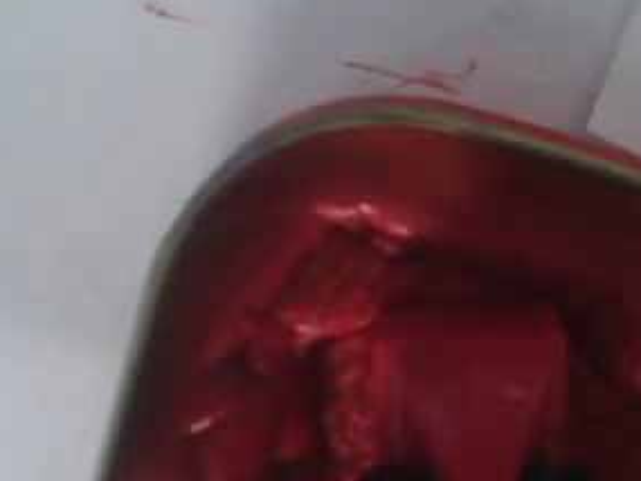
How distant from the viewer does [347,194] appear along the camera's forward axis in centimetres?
11.7

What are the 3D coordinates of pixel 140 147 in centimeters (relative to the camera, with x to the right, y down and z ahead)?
(-1.8, -1.0, 11.6)

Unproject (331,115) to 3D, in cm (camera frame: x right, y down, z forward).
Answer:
(0.1, -1.3, 11.6)

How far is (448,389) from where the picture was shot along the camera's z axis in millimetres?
105

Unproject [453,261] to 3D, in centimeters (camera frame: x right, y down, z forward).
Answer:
(1.4, 0.2, 11.6)

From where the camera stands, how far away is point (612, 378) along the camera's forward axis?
0.388ft

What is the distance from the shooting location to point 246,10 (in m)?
0.113

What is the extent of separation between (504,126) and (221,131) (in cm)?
2.9

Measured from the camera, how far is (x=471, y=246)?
11.6cm

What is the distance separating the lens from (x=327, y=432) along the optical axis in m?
0.118

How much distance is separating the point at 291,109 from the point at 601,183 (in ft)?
0.110

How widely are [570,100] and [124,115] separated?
46 millimetres

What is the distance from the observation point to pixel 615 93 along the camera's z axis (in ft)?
0.377

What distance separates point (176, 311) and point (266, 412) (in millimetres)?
14

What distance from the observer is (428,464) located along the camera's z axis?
104mm

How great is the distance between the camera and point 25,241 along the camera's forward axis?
0.119 metres

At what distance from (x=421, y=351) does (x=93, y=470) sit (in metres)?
0.041

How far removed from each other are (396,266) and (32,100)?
0.040 meters
